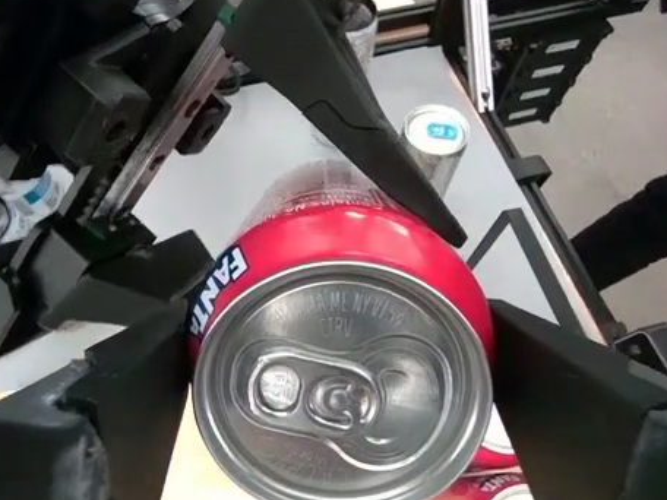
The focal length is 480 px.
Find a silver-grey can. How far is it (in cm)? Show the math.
Position in the image: (435, 132)
Opposite edges: (403, 131), (460, 156)
Size in pixels = sqrt((460 - 403)^2 + (156 - 131)^2) = 62 px
Real size: about 5.0 cm
Depth = focal length * real size / size in pixels = 480 * 5.0 / 62 = 38.7 cm
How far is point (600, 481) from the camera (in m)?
0.07
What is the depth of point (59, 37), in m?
0.10
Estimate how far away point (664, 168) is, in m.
1.49
